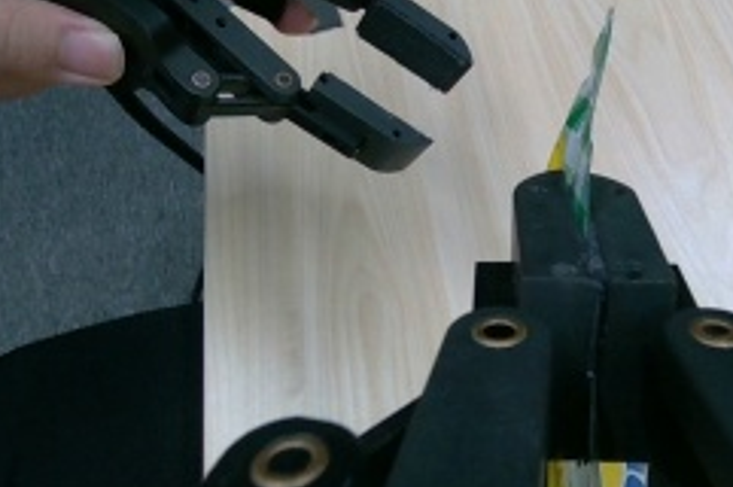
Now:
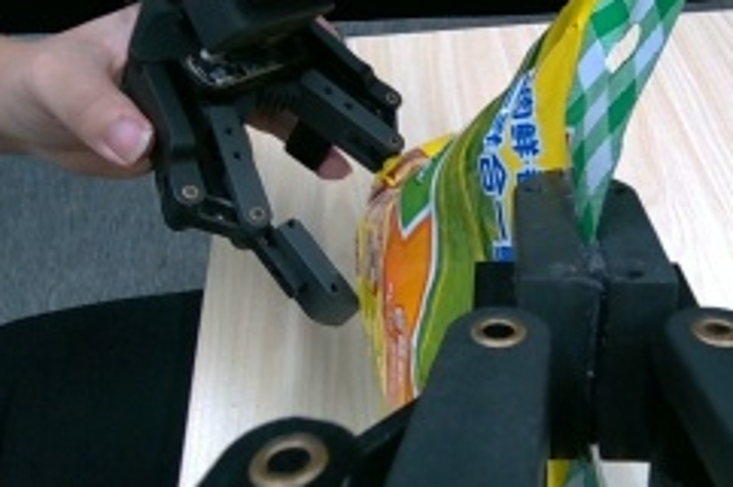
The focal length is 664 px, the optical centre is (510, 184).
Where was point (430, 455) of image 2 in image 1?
on the gripper
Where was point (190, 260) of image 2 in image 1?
[188, 210]
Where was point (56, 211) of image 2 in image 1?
[41, 167]
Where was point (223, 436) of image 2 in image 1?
out of view
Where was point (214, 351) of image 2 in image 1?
[224, 400]
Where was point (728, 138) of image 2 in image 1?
out of view
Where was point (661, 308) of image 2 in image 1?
on the gripper
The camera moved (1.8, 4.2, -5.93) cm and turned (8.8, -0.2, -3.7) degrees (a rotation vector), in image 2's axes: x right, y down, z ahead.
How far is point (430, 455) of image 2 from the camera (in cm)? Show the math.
Match in image 1: it moves with the camera, so can't triangulate
Estimated depth ≈ 5.3 cm
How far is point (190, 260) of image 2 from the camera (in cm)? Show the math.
Match in image 1: (188, 210)
Lens distortion: small
With the camera's turn undone = (188, 210) rotated by (-8.8, 0.2, 3.7) degrees = (182, 292)
Disparity in y = 292 - 260 = 32 px
Pixels from centre = 292 - 184 = 108 px
Depth = (focal length · move down - pixels from centre · move ahead) / disparity = (664 · 4.2 - 108 · (-5.93)) / 32 = (2788.8 - (-640.44)) / 32 = 3429.24 / 32 = 107.2 cm
